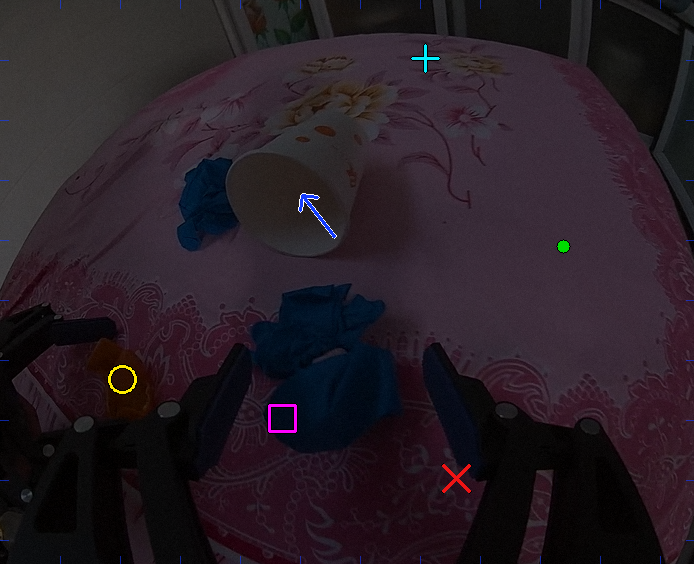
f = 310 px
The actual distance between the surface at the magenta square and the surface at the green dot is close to 18 cm.
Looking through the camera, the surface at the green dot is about 16 cm away.
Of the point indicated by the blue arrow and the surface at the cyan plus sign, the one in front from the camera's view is the point indicated by the blue arrow.
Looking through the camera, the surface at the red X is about 11 cm away.
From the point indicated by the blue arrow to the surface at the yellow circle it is 14 cm.
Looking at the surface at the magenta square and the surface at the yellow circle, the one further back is the surface at the yellow circle.
